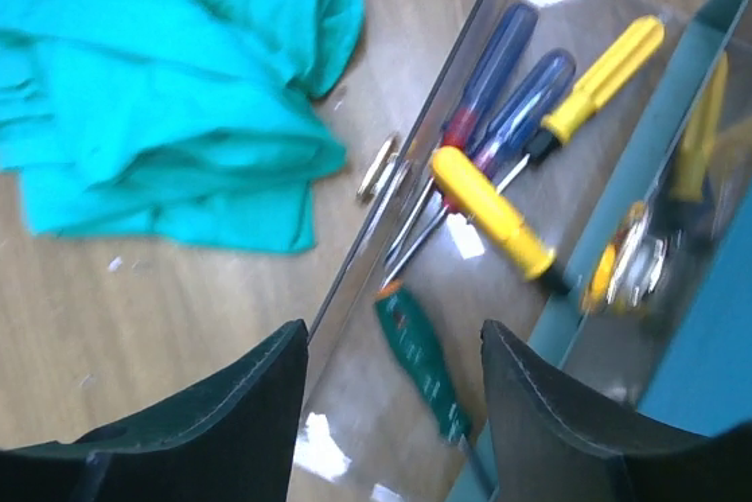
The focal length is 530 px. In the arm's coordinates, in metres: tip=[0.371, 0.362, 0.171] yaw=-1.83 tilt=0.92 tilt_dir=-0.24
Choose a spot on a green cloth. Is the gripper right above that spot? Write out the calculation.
Green cloth: at (156, 69)
Going straight down, the gripper lands at: (409, 314)
Offset right in the image ≈ -0.120 m
Offset up in the image ≈ 0.119 m
Image right, in the arm's axes = (cos(yaw), sin(yaw)) = (cos(-1.83), sin(-1.83)) = (-0.256, -0.967)
Image up, in the arm's axes = (-sin(yaw), cos(yaw)) = (0.967, -0.256)
Move = offset right * image right + offset up * image up = -0.120 * (-0.256, -0.967) + 0.119 * (0.967, -0.256) = (0.146, 0.086) m
New position = tip + move = (0.371, 0.362) + (0.146, 0.086) = (0.517, 0.448) m
Distance to move = sqrt(0.146^2 + 0.086^2) = 0.169 m
Lined up (within 0.02 m)? 0.169 >= 0.02, so no
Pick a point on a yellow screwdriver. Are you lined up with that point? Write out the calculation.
Yellow screwdriver: at (607, 76)
Going straight down, the gripper lands at: (409, 314)
Offset right in the image ≈ 0.105 m
Offset up in the image ≈ 0.123 m
Image right, in the arm's axes = (cos(yaw), sin(yaw)) = (cos(-1.83), sin(-1.83)) = (-0.256, -0.967)
Image up, in the arm's axes = (-sin(yaw), cos(yaw)) = (0.967, -0.256)
Move = offset right * image right + offset up * image up = 0.105 * (-0.256, -0.967) + 0.123 * (0.967, -0.256) = (0.092, -0.133) m
New position = tip + move = (0.371, 0.362) + (0.092, -0.133) = (0.463, 0.229) m
Distance to move = sqrt(0.092^2 + (-0.133)^2) = 0.162 m
Lined up (within 0.02 m)? 0.162 >= 0.02, so no
